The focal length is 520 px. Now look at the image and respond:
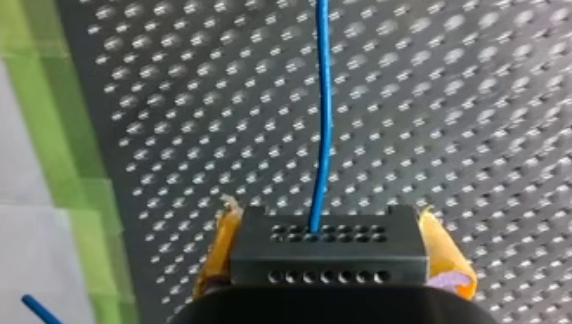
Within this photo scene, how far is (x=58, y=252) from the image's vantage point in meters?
0.44

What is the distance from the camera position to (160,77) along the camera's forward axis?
1.171ft

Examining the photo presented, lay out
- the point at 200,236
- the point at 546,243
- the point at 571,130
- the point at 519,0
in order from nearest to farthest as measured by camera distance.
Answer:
the point at 519,0, the point at 571,130, the point at 546,243, the point at 200,236

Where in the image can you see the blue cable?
(323, 101)

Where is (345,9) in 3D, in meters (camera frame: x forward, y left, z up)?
(0.316, -0.036, 0.093)

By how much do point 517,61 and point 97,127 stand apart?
0.29 meters

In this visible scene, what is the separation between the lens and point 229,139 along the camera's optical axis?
369mm

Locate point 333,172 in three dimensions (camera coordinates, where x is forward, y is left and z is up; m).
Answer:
(0.363, -0.033, -0.007)

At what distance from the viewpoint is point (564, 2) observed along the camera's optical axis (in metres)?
0.29

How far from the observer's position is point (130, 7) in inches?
13.52

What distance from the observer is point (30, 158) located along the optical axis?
40.5 cm

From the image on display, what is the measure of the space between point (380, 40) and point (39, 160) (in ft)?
0.88

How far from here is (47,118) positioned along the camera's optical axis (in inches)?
15.26

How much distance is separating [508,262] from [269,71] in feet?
0.71

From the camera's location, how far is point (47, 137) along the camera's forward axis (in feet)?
1.29

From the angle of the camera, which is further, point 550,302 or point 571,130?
point 550,302

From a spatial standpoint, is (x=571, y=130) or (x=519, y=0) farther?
(x=571, y=130)

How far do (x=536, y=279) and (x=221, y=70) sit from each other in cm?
26.7

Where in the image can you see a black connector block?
(328, 259)
